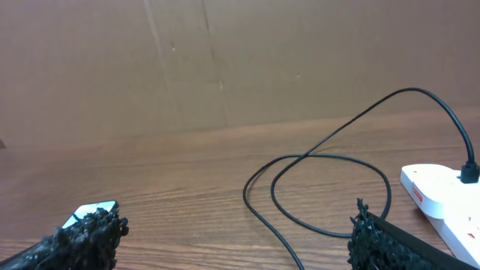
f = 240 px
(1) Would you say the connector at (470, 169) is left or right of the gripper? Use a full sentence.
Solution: For alignment with the connector at (470, 169), the direction of travel is right.
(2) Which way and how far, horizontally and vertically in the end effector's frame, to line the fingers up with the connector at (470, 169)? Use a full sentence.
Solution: Aligning the claw with the connector at (470, 169) in the gripper's frame takes 240 millimeters right and 66 millimeters down.
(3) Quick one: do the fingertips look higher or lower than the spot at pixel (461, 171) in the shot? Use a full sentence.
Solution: The fingertips are lower in the shot.
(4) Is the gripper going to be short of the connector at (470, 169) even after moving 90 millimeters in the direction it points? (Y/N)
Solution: Y
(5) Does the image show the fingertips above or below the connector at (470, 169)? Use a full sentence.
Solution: The fingertips appear below the connector at (470, 169) in the image.
